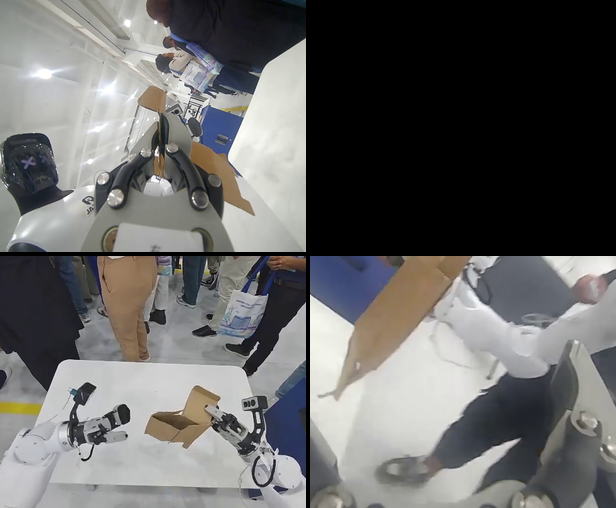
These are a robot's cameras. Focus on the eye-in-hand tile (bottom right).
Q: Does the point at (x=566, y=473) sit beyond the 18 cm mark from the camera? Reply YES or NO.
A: NO
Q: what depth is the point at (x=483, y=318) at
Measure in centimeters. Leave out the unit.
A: 52.7
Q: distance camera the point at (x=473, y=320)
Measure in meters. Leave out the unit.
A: 0.515
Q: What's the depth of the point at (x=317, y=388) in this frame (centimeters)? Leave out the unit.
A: 48.4
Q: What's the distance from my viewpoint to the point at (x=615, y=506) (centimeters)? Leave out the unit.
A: 8.6
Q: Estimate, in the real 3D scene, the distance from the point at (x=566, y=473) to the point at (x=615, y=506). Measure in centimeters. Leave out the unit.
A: 2.1
